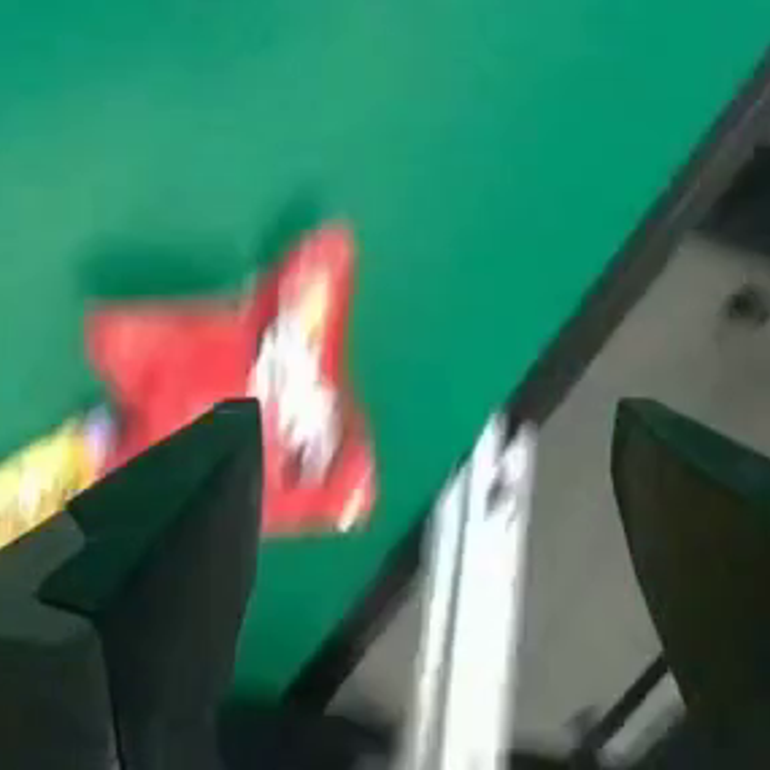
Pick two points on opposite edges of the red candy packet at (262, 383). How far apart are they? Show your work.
Actual span ~ 5.8 cm
Opposite edges: (115, 398), (344, 376)
Span in the image = sqrt((344 - 115)**2 + (398 - 376)**2) = 230 px
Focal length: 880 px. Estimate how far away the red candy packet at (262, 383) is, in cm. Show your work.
Depth = focal length * actual span / span in the image = 880 * 5.8 / 230 = 22.2 cm
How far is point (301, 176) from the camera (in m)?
0.208
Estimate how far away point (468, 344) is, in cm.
24.6
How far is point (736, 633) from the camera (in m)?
0.078
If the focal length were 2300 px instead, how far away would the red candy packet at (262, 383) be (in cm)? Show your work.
Depth = focal length * actual span / span in the image = 2300 * 5.8 / 230 = 58.0 cm
